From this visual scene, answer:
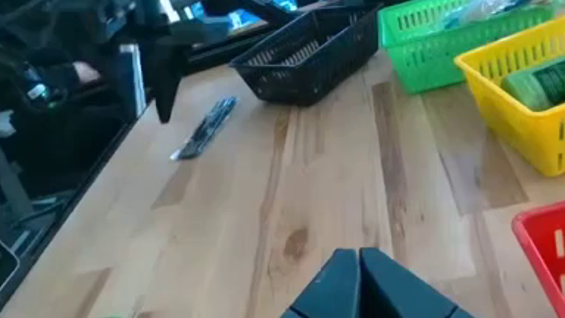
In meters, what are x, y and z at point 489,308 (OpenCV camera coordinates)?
(0.107, 0.077, 0.237)

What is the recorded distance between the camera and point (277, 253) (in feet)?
1.095

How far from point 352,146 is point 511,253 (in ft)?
0.604

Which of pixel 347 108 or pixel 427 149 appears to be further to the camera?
pixel 347 108

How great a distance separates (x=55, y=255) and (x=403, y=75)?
358 millimetres

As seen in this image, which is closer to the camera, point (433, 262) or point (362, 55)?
point (433, 262)

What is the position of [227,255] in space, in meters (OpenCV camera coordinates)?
(-0.040, 0.071, 0.352)

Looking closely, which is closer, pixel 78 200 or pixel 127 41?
pixel 127 41

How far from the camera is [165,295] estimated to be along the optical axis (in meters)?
0.340

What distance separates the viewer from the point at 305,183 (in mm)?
396

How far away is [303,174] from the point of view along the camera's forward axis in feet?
1.337

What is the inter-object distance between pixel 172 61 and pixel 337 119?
0.540ft

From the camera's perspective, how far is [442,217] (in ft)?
1.000

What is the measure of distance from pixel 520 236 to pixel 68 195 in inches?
18.83

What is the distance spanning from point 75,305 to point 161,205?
4.55 inches

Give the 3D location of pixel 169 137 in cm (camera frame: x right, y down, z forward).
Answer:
(-13.1, -2.5, 58.1)

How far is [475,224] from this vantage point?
0.289 metres

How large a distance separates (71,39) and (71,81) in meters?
0.501

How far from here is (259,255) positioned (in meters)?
0.339

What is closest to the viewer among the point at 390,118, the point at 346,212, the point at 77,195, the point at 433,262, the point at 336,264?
the point at 336,264

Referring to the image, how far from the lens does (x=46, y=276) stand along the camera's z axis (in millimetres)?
418

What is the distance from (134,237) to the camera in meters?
0.418

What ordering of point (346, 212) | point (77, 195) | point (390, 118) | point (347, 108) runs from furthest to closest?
point (77, 195), point (347, 108), point (390, 118), point (346, 212)
